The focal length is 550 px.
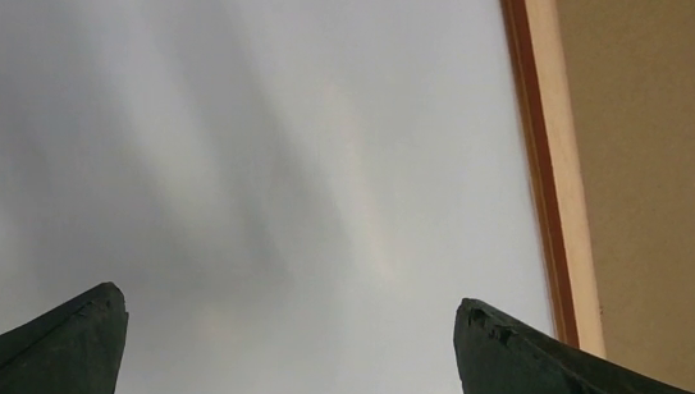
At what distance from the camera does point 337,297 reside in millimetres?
216

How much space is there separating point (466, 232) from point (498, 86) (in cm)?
6.1

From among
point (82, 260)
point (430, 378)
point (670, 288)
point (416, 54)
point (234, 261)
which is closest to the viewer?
point (82, 260)

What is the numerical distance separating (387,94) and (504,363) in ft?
0.413

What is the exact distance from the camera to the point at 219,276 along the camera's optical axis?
19.5 cm

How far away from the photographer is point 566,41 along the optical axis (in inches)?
9.73

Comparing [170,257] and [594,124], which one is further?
[594,124]

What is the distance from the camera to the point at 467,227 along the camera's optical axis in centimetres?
23.9

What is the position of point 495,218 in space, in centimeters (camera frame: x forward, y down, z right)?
(24.5, 1.0, 6.4)

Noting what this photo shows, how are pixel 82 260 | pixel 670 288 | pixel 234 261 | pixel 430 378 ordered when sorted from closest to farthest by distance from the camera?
pixel 82 260, pixel 234 261, pixel 430 378, pixel 670 288

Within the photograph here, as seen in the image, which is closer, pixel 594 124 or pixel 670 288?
pixel 594 124

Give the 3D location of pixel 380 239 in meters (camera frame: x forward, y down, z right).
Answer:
(0.221, 0.017, 0.013)

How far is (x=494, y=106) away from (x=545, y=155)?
0.029 meters

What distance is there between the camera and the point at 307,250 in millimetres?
208

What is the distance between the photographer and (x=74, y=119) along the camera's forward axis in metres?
0.168

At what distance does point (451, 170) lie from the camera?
0.759 ft

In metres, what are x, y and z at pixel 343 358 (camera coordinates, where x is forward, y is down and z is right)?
(0.221, 0.066, -0.002)

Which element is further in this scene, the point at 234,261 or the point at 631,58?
the point at 631,58

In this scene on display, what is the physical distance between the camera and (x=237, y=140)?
7.55 inches

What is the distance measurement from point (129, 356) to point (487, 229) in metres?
0.154

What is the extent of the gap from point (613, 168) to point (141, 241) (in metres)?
0.214

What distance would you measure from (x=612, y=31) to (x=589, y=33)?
1.4 cm

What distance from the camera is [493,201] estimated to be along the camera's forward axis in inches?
9.56
